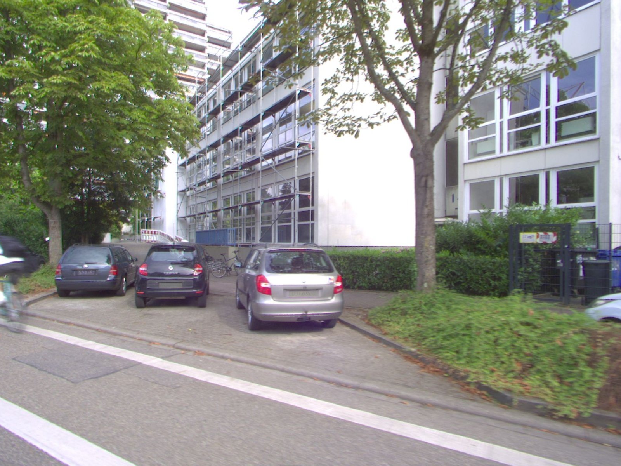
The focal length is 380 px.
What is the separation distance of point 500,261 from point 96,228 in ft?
62.5

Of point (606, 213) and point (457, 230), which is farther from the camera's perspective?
point (606, 213)

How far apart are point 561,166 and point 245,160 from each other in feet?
49.1

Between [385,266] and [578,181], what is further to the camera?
[578,181]

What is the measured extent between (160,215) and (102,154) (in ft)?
60.7

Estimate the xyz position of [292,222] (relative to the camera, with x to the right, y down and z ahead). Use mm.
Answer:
(-828, -458, 17251)

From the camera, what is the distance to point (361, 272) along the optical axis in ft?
39.2

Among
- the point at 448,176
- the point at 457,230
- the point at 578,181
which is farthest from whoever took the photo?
the point at 448,176

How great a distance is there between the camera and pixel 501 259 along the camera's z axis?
34.1 ft

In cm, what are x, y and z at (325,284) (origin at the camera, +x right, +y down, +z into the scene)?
(24, 81, 628)

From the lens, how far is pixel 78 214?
781 inches

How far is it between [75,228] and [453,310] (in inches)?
813

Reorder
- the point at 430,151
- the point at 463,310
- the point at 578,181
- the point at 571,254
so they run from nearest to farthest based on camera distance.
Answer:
the point at 463,310 → the point at 430,151 → the point at 571,254 → the point at 578,181

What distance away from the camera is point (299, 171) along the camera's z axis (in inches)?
657

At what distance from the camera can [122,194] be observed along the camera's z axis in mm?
20272

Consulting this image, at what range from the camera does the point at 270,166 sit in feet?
64.7

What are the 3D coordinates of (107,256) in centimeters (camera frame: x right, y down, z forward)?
(-545, 62, 989)

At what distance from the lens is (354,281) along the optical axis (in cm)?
1235

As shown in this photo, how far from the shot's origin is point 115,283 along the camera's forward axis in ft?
32.9

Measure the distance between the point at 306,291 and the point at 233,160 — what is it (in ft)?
59.6

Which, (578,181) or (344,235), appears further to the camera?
(578,181)

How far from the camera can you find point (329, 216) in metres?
15.8

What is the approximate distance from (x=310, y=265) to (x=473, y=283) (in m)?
4.95
